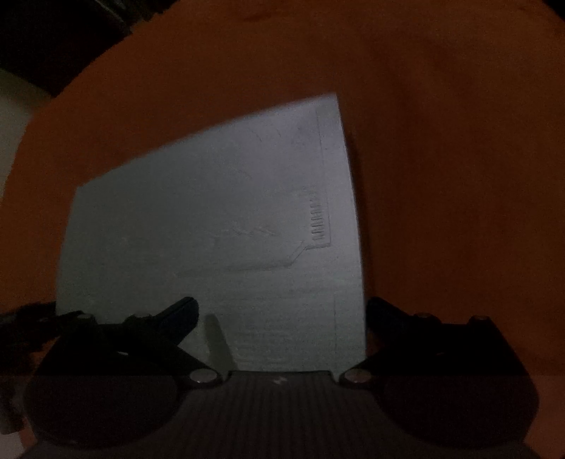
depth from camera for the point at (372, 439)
It's roughly 3.6 centimeters from the lens.
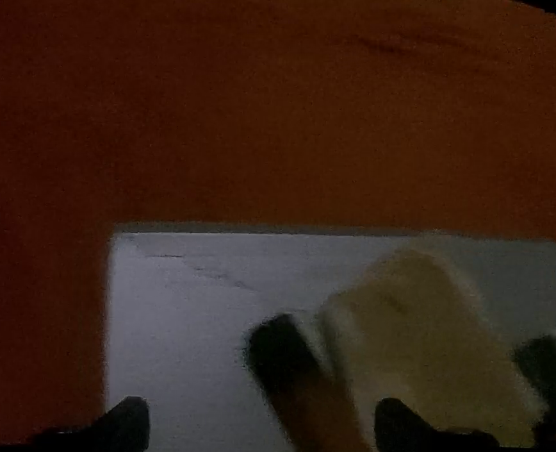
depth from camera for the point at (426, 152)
It's roughly 36.9 centimeters from the lens.
